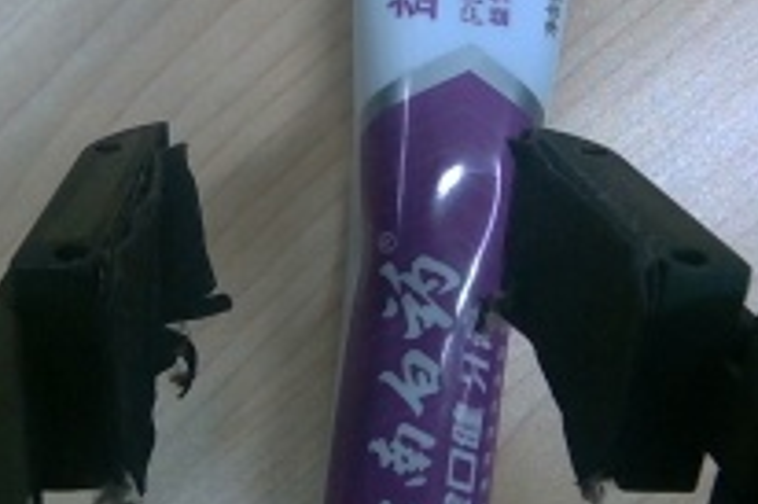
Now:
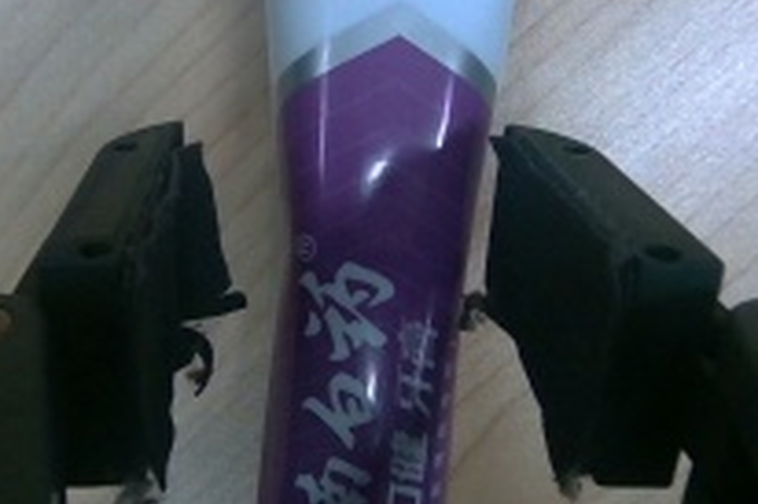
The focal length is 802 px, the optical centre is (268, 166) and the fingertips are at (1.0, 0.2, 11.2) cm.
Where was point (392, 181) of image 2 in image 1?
[460, 189]
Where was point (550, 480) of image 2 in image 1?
[571, 483]
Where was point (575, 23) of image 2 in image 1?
[605, 72]
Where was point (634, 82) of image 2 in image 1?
[654, 123]
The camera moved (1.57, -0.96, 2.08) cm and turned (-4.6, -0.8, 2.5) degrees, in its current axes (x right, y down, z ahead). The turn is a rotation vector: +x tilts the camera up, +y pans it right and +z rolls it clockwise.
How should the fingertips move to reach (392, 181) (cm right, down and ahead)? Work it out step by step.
In image 1: (460, 189)
Lens distortion: small
Corrected for the turn = (460, 189) rotated by (4.6, 0.8, -2.5) degrees = (472, 116)
Parallax in x = 472 - 392 = 80 px
Pixels from centre = 472 - 268 = 204 px
Depth = (focal length * move right - pixels from centre * move ahead) / parallax = (802 * 1.57 - 204 * 2.08) / 80 = (1259.14 - 424.32) / 80 = 834.82 / 80 = 10.4 cm
Right of the camera = (x - centre x) * depth / focal length = (392 - 268) * 10.4 / 802 = 1.6 cm
Down from the camera = (y - centre y) * depth / focal length = (181 - 166) * 10.4 / 802 = 0.2 cm
From the fingertips = (right, down, depth) - fingertips = (1.6, 0.2, 10.4) - (1.0, 0.2, 11.2) = (0.6, 0.0, -0.8) cm
Between the fingers? yes
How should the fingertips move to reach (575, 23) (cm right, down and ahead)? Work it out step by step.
In image 1: (605, 72)
Lens distortion: small
Corrected for the turn = (605, 72) rotated by (4.6, 0.8, -2.5) degrees = (617, -10)
Parallax in x = 617 - 575 = 42 px
Pixels from centre = 617 - 268 = 349 px
Depth = (focal length * move right - pixels from centre * move ahead) / parallax = (802 * 1.57 - 349 * 2.08) / 42 = (1259.14 - 725.92) / 42 = 533.22 / 42 = 12.7 cm
Right of the camera = (x - centre x) * depth / focal length = (575 - 268) * 12.7 / 802 = 4.9 cm
Down from the camera = (y - centre y) * depth / focal length = (23 - 166) * 12.7 / 802 = -2.3 cm
From the fingertips = (right, down, depth) - fingertips = (4.9, -2.3, 12.7) - (1.0, 0.2, 11.2) = (3.9, -2.5, 1.5) cm
Between the fingers? no
